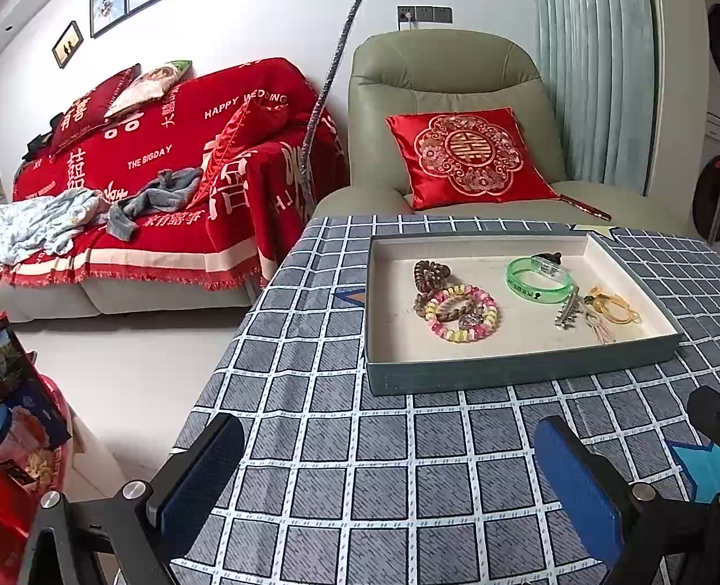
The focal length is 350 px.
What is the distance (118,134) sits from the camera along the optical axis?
1.37 metres

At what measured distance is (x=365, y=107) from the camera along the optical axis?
1071 millimetres

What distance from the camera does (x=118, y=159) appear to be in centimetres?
141.2

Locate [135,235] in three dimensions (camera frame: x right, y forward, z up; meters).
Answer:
(-0.774, 1.007, 0.207)

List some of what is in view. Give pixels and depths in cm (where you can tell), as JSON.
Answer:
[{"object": "green armchair", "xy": [450, 83], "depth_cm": 103.8}, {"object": "brown coil hair tie", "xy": [431, 273]}, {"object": "yellow cord bracelet", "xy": [617, 310]}, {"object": "grey tray", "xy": [518, 368], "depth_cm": 23.2}, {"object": "silver hair clip", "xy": [569, 314], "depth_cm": 29.2}, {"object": "sofa", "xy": [157, 168]}]

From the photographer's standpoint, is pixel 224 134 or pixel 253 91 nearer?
pixel 224 134

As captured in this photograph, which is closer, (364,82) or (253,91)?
(364,82)

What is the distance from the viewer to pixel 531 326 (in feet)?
0.96

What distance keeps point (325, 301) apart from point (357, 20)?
1.61 metres

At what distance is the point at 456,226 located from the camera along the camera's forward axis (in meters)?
0.50

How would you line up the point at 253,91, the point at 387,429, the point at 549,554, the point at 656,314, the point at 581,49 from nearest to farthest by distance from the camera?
the point at 549,554 → the point at 387,429 → the point at 656,314 → the point at 581,49 → the point at 253,91

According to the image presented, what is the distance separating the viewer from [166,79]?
1296 mm

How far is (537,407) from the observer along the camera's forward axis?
223mm

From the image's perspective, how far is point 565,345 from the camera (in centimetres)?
26.8

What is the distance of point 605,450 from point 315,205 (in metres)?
0.80

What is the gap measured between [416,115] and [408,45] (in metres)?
0.33

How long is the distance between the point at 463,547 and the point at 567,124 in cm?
150.3

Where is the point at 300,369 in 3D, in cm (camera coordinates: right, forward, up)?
(-5.1, 28.9, -6.6)
